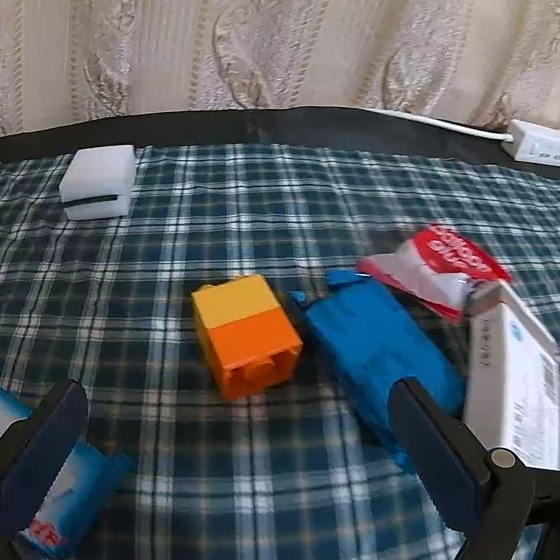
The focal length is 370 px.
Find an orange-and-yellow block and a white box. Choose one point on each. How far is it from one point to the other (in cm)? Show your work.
Orange-and-yellow block: pixel (247, 336), depth ≈ 13.8 cm
White box: pixel (514, 380), depth ≈ 11.1 cm
Gap across the image ≈ 10.8 cm
Depth gap = 13.8 - 11.1 = 2.7 cm
Distance = √(gap across the image² + depth gap²) = √(10.8² + 2.7²) = 11.1 cm
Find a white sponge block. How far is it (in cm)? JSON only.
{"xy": [99, 183], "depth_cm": 21.7}
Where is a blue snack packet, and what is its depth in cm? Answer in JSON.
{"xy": [81, 484], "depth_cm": 10.4}
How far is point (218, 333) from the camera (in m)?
0.138
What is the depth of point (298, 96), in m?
0.336
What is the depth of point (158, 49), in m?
0.282
